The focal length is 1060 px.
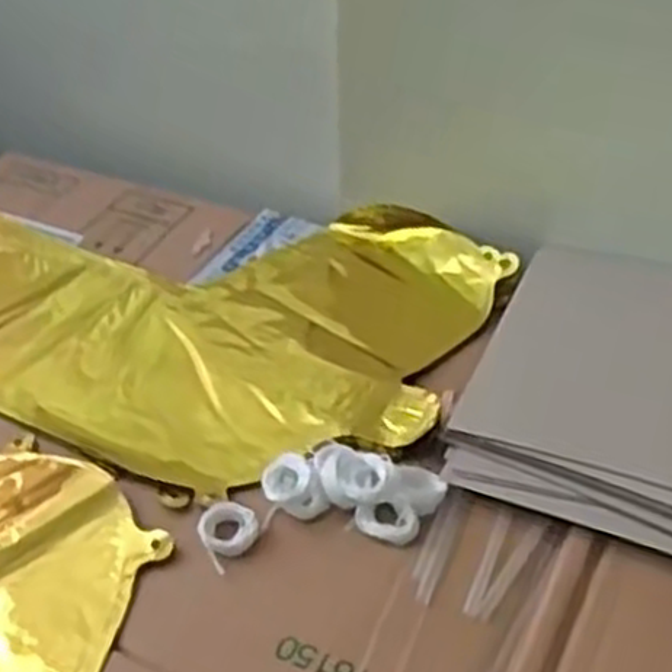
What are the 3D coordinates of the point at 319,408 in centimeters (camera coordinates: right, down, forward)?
(-0.9, 3.8, 55.5)

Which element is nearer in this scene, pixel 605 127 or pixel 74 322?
pixel 74 322

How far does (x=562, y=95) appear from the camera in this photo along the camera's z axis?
733mm

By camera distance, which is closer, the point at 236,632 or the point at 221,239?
the point at 236,632

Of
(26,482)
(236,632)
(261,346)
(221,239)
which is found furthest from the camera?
(221,239)

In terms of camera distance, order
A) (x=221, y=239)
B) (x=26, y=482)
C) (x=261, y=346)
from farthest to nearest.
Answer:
(x=221, y=239) → (x=261, y=346) → (x=26, y=482)

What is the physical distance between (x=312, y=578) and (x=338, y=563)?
0.56 inches

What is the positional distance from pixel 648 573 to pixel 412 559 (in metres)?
0.103

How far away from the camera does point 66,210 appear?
2.387ft

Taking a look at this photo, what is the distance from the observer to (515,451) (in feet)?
1.711

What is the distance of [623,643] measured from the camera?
1.486 feet

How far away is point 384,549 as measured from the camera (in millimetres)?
488

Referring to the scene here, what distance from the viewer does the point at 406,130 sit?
2.328ft

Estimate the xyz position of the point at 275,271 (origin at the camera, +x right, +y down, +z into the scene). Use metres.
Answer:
(-0.038, -0.040, 0.665)

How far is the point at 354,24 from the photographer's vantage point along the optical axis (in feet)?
2.185

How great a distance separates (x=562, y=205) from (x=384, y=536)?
1.117 ft

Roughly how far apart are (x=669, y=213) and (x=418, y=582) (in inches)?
15.29

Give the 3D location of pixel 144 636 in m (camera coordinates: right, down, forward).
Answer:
(-0.084, 0.132, 0.453)

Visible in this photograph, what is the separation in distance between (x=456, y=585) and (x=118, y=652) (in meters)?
0.152

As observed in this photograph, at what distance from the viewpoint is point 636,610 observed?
46.5 cm

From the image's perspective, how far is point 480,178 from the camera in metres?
0.734

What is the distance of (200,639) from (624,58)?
1.589 feet
